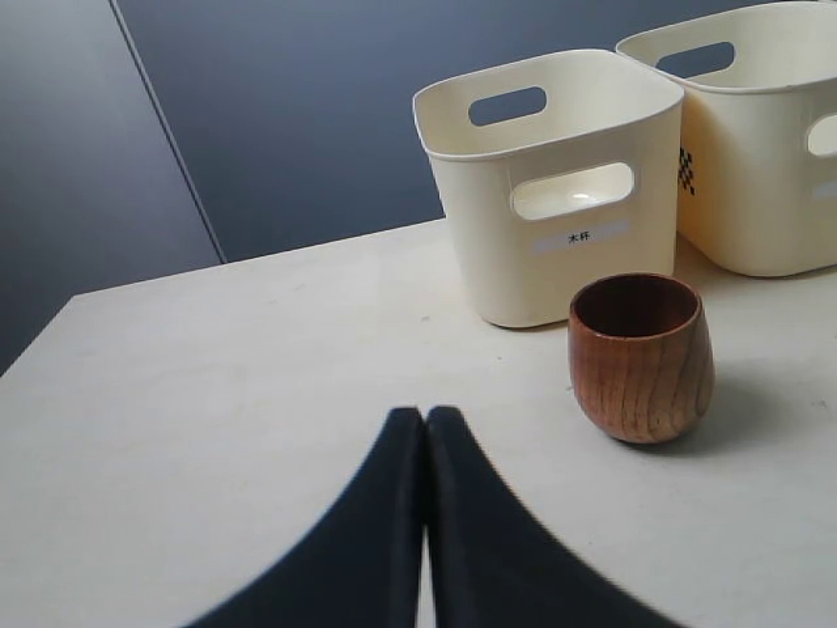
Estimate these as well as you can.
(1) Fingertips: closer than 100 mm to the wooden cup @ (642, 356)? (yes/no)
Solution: No
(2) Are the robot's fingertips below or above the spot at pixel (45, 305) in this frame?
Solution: Below
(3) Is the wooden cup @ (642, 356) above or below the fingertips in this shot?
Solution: Above
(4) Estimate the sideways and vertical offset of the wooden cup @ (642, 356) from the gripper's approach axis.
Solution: Right: 116 mm and down: 81 mm
